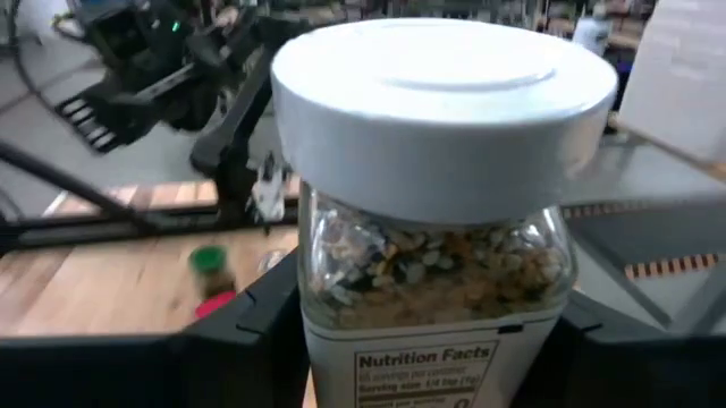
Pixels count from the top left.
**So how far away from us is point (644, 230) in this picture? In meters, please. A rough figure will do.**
Estimated at 1.85 metres.

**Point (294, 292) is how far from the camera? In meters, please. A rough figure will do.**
Roughly 0.08 metres.

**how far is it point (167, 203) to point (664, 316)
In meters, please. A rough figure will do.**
Close to 1.74 metres.

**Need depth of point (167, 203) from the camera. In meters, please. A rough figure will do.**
0.72 metres, roughly.

